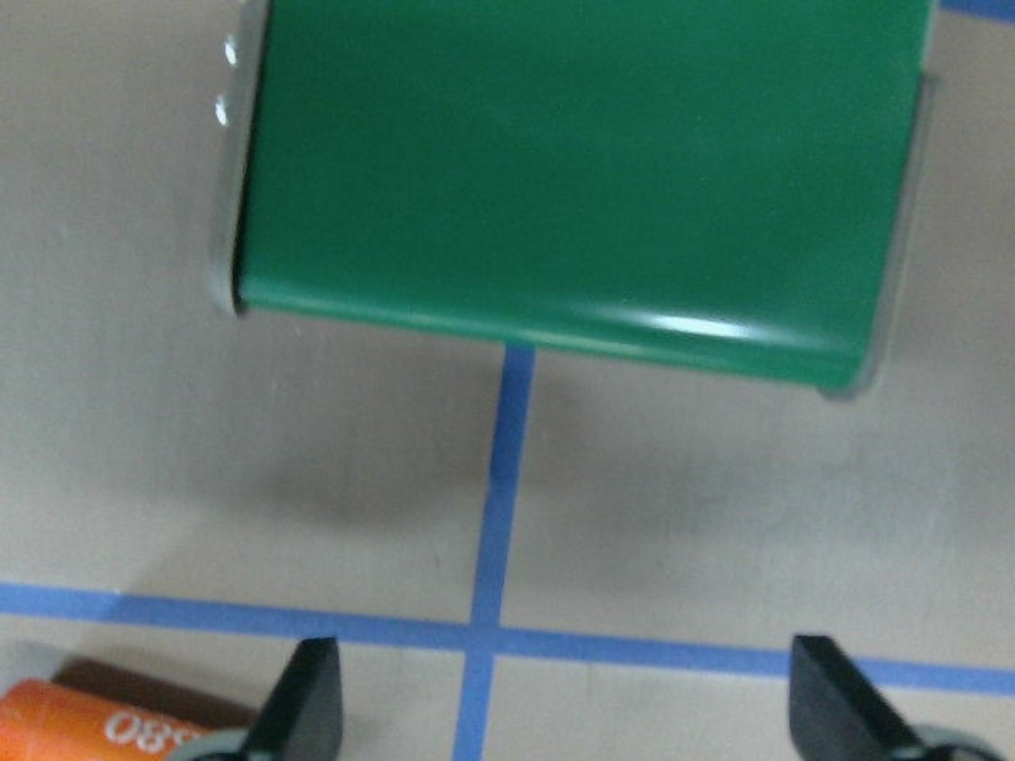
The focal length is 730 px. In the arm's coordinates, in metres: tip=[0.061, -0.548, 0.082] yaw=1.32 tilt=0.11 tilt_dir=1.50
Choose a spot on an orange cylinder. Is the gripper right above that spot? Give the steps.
Orange cylinder: pixel (51, 722)
Going straight down, the gripper lands at: (521, 533)
Offset right in the picture ~ -0.136 m
Offset up in the picture ~ -0.040 m
Picture right, in the arm's axes = (cos(yaw), sin(yaw)) = (cos(1.32), sin(1.32)) = (0.248, 0.969)
Picture up, in the arm's axes = (-sin(yaw), cos(yaw)) = (-0.969, 0.248)
Move = offset right * picture right + offset up * picture up = -0.136 * (0.248, 0.969) + (-0.040) * (-0.969, 0.248) = (0.005, -0.142) m
Goal = tip + move = (0.061, -0.548) + (0.005, -0.142) = (0.066, -0.690) m
Distance to move = sqrt(0.005**2 + (-0.142)**2) = 0.142 m
Lined up (within 0.02 m)? 0.142 >= 0.02, so no
